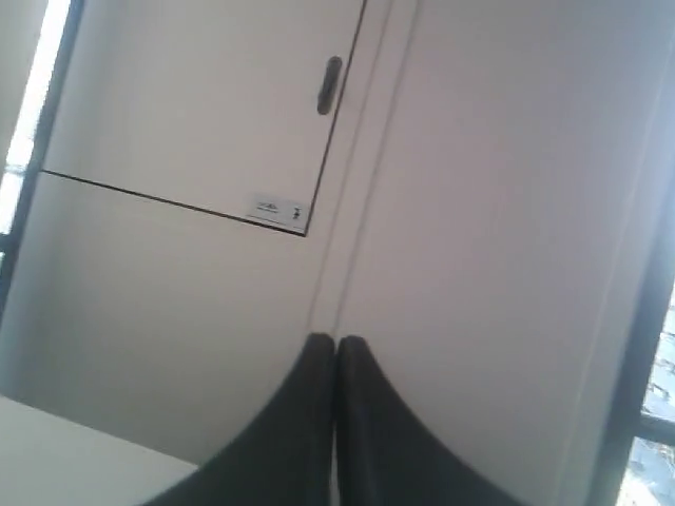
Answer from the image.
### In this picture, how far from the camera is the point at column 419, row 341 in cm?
roughly 93.1cm

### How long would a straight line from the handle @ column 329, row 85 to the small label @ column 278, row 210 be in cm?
roughly 25.6cm

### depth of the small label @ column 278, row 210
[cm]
roughly 102.3cm

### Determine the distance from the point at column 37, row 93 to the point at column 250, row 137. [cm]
roughly 46.7cm

